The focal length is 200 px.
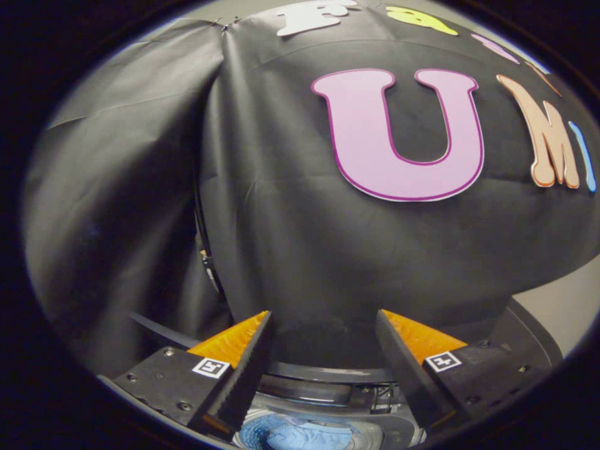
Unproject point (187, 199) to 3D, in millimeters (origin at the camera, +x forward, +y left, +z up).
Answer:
(336, 209, 56)

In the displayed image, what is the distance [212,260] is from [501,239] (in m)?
0.565

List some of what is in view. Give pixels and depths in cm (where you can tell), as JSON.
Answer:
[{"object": "black cloth wall", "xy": [310, 250], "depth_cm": 36.3}, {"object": "dark strip", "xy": [159, 331]}]

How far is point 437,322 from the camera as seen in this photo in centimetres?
31.9

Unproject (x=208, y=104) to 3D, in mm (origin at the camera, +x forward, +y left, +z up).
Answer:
(310, 192, 273)

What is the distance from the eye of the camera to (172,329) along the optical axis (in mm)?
280

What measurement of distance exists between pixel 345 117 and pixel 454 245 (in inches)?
12.46

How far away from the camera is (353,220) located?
33.2 centimetres

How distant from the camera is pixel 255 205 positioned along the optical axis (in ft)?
1.178

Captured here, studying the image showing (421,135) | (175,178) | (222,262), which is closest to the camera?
(421,135)

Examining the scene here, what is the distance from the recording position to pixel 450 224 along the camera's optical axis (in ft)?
0.912

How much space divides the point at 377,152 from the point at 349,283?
270mm

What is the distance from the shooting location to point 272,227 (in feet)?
1.197

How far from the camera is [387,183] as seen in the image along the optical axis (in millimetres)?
299

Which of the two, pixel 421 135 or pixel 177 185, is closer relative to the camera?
pixel 421 135

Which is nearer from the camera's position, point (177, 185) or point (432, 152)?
point (432, 152)

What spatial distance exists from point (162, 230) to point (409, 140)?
0.440m

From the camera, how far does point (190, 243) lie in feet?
1.150
